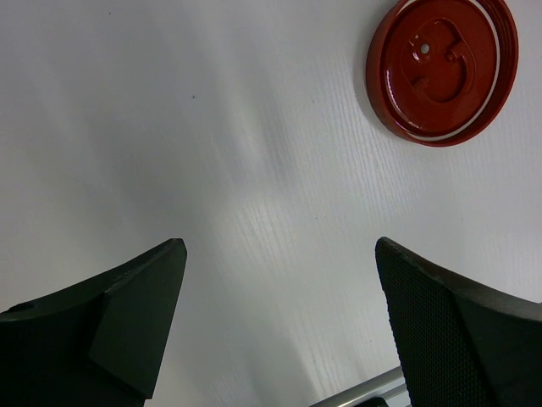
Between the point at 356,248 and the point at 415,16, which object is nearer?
the point at 415,16

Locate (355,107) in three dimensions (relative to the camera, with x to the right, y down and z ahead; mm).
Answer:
(61, -73, 250)

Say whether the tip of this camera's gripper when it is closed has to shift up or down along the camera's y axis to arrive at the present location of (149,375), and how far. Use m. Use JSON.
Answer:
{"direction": "down", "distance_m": 0.039}

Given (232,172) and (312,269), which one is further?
(312,269)

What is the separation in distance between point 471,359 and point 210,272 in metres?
0.212

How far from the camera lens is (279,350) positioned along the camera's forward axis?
0.294 m

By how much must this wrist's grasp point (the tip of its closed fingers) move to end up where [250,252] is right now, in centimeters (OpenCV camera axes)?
(-2.1, 1.9, 11.5)

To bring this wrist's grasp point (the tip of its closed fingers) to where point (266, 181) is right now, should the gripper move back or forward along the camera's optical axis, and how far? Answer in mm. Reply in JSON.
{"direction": "forward", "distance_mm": 102}

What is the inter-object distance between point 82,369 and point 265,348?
0.776 feet

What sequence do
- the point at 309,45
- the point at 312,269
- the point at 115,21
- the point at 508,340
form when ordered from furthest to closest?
1. the point at 312,269
2. the point at 309,45
3. the point at 115,21
4. the point at 508,340

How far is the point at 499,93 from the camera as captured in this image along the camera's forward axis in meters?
0.259

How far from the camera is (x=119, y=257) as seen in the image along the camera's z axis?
9.65 inches

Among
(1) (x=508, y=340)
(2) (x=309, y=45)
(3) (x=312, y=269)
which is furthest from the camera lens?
(3) (x=312, y=269)

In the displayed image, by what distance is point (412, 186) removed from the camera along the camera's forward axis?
0.277 meters

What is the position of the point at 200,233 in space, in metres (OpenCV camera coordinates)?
(-0.057, 0.022, 0.252)

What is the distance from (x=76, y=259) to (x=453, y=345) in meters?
0.247

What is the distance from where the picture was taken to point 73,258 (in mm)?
239

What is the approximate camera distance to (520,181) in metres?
0.297

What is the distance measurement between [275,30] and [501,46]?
17.7 centimetres

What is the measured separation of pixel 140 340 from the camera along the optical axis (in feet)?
0.339

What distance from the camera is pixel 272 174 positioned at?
0.824 ft

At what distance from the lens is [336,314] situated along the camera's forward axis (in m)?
0.296

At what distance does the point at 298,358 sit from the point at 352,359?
0.055m

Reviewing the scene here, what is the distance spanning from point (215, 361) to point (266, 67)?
0.794 ft

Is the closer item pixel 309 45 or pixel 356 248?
pixel 309 45

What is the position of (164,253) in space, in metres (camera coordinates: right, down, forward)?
(-0.042, 0.018, 0.125)

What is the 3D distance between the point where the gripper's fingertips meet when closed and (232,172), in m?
0.110
